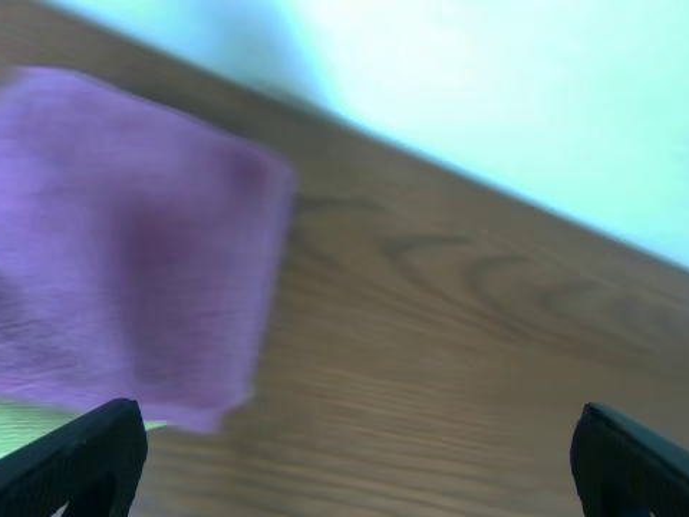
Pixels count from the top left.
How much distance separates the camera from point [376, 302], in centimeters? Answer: ~41.3 centimeters
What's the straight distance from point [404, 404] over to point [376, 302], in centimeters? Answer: ~9.1 centimeters
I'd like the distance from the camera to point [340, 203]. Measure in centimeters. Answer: ~41.8 centimeters
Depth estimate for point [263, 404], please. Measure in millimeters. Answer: ~347 millimeters
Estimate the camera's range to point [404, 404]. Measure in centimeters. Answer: ~40.3 centimeters
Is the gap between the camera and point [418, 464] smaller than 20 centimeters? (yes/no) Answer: No
